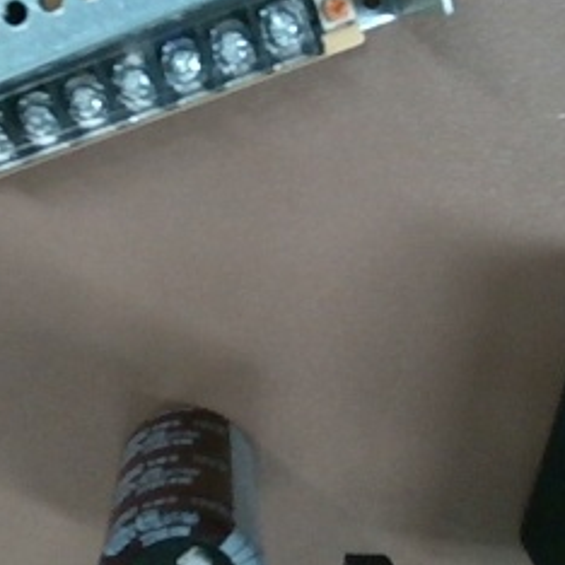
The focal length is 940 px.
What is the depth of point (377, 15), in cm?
17.7
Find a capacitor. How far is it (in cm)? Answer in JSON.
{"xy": [179, 537], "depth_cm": 16.0}
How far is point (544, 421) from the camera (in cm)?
20.0
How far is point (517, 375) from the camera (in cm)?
19.8
